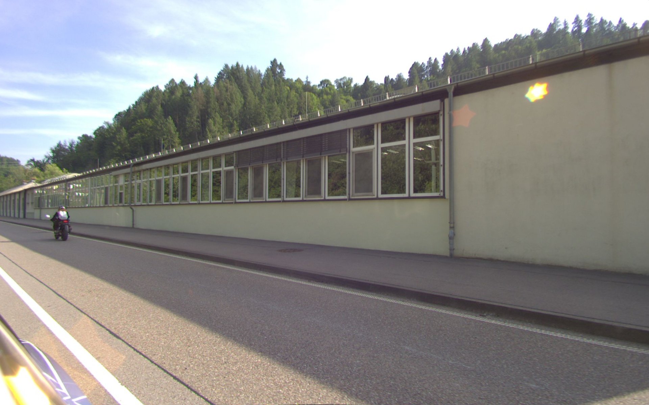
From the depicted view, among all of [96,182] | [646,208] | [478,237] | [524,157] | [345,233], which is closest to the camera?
[646,208]

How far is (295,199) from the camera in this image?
11850 mm

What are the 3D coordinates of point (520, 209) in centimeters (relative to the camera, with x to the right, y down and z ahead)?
(435, 17, 728)

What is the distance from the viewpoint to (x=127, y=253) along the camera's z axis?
10.9 meters

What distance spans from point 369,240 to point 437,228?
81.6 inches

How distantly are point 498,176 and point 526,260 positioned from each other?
187cm

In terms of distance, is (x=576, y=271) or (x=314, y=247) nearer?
(x=576, y=271)

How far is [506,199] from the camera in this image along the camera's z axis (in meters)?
7.48

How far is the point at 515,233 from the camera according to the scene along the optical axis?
7352mm

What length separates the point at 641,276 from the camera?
19.5 feet

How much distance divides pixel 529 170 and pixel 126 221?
2316 cm

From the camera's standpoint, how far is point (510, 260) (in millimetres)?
7399

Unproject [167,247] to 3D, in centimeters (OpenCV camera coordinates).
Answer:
(-511, 151, 1130)

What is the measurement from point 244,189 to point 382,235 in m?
7.31

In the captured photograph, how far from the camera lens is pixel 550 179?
6.92 meters

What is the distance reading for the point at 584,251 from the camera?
21.5ft

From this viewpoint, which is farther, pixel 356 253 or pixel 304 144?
pixel 304 144

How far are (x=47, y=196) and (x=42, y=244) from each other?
31.4 m

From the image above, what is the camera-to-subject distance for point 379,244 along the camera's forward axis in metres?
9.65

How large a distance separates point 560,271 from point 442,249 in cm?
250

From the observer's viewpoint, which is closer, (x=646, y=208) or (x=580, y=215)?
(x=646, y=208)

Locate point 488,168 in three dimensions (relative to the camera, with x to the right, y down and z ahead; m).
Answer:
(3.87, -0.74, 7.71)

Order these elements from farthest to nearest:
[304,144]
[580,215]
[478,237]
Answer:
[304,144]
[478,237]
[580,215]
